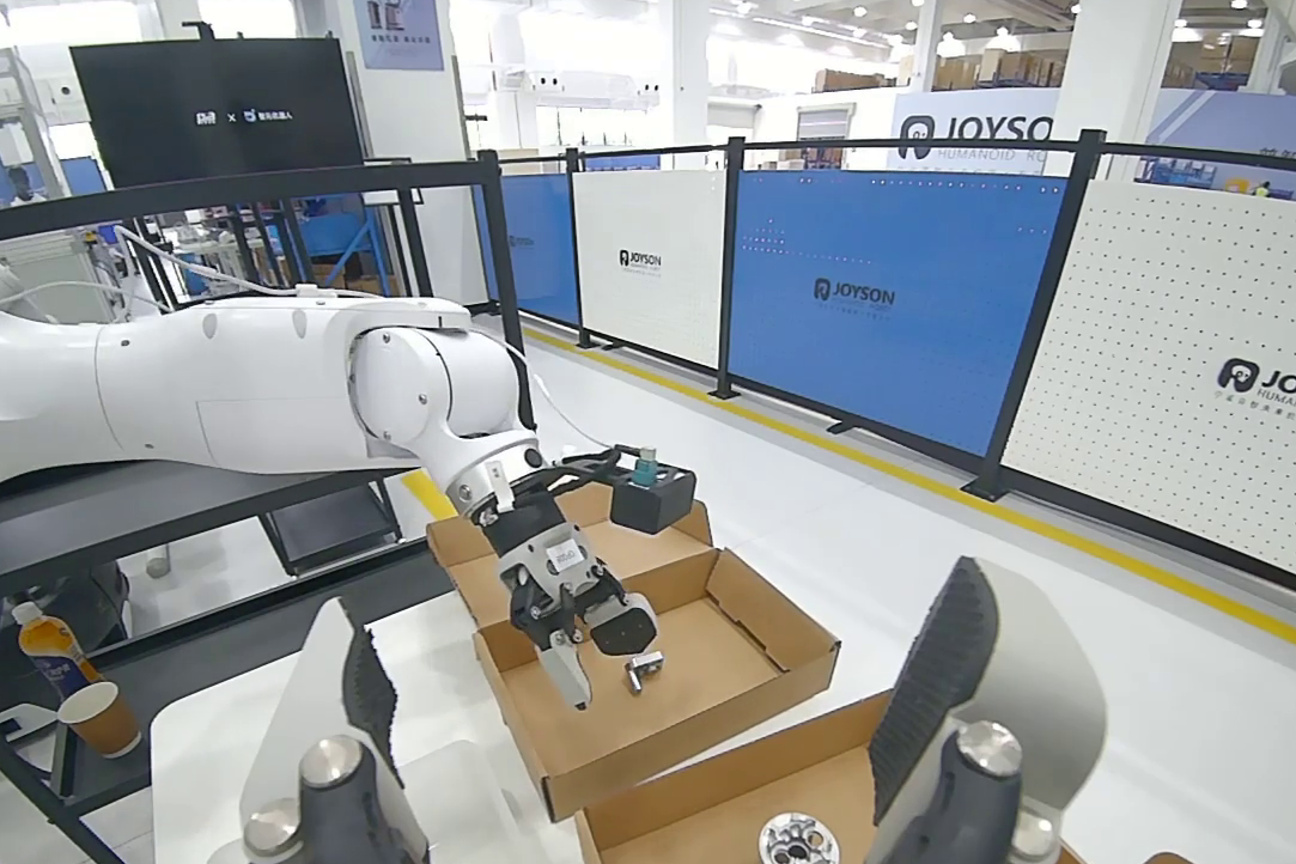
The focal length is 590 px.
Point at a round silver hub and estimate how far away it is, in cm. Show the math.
Location: (798, 847)
Edges: (760, 859), (839, 850)
Apparent size = √((839 - 760)² + (859 - 850)²) = 80 px
True size ≈ 6.0 cm
Depth = focal length · true size / apparent size = 590 · 6.0 / 80 = 44.2 cm
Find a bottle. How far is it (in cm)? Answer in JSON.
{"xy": [48, 642], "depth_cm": 75.6}
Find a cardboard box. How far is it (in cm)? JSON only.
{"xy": [744, 655], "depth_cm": 63.8}
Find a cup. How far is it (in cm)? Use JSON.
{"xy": [96, 711], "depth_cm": 59.0}
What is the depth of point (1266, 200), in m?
1.085
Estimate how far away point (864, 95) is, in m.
4.889
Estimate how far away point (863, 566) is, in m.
1.479
